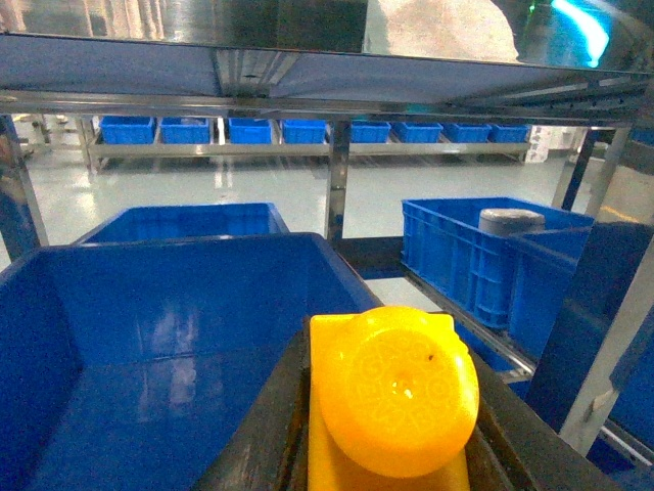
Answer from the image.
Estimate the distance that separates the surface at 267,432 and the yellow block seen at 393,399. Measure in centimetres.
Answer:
2.1 centimetres
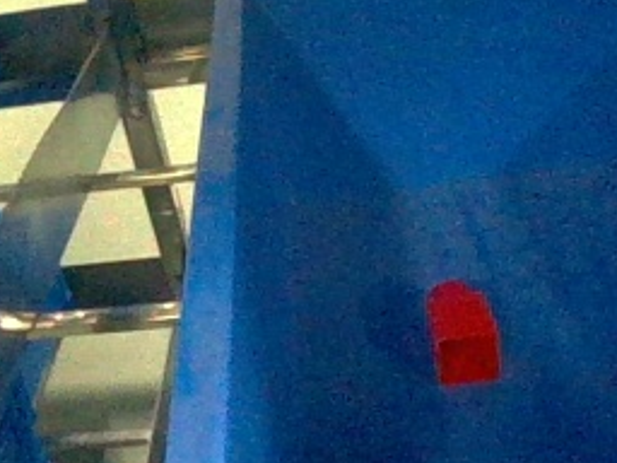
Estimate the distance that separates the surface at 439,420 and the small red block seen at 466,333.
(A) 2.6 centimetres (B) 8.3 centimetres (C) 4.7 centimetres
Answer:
(C)
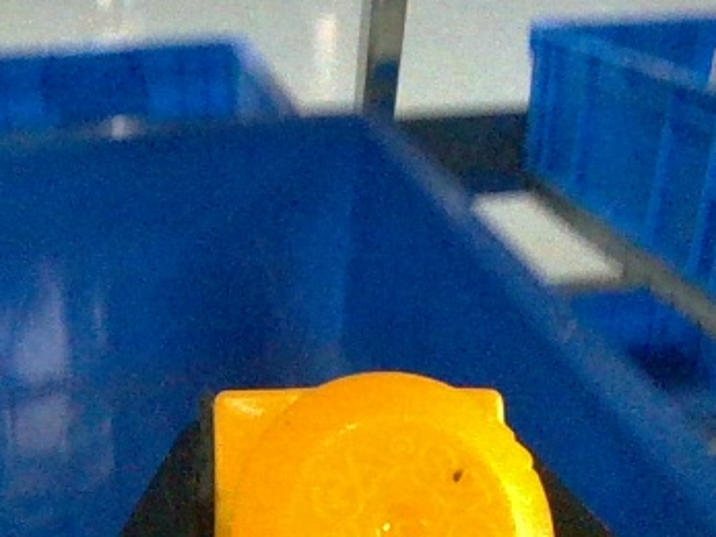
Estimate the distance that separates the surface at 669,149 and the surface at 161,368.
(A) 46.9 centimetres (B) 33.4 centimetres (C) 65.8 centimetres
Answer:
(A)
